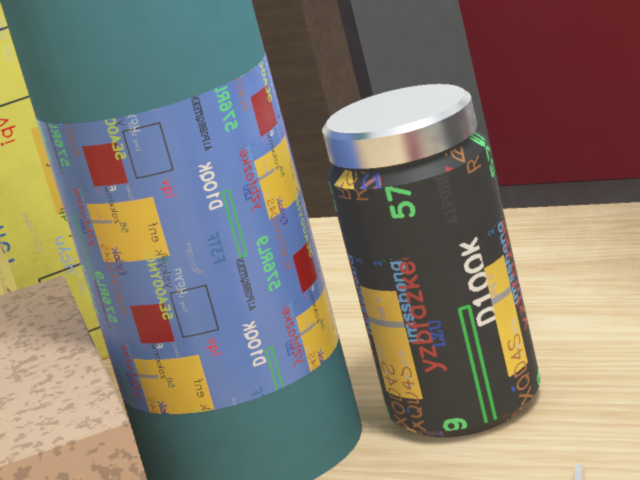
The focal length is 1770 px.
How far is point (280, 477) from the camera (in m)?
0.660
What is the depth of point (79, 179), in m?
0.632
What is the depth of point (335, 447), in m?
0.673
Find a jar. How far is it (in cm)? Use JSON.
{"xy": [431, 260], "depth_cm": 64.1}
